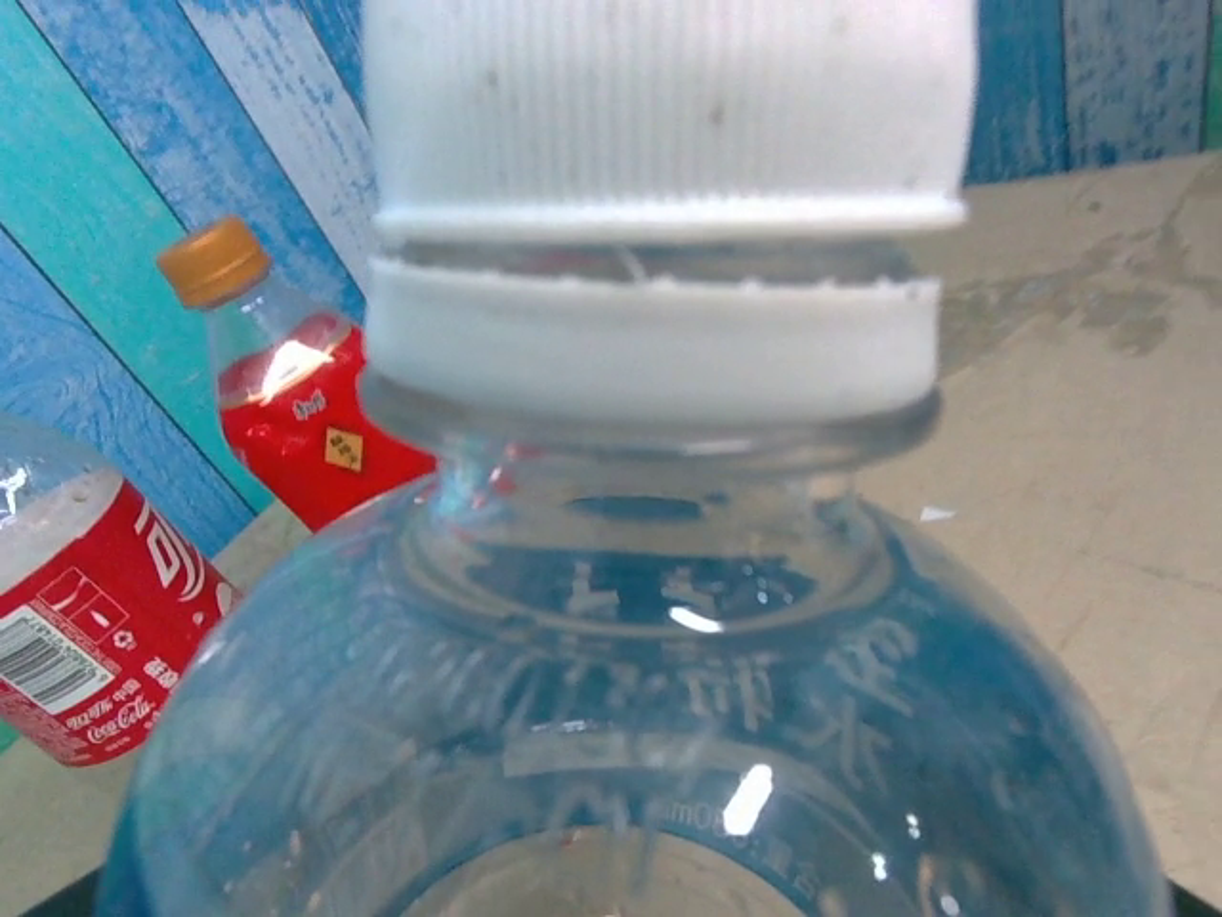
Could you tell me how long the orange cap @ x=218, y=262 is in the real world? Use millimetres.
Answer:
It's about 29 mm long.
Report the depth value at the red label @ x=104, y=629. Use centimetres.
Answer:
The red label @ x=104, y=629 sits about 21.4 cm away.
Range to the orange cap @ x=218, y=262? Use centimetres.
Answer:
Roughly 22.8 cm.
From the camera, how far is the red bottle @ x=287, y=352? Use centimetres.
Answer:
I'd estimate 23.9 cm.
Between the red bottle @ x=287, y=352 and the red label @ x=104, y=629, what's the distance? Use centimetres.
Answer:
Around 9.7 cm.
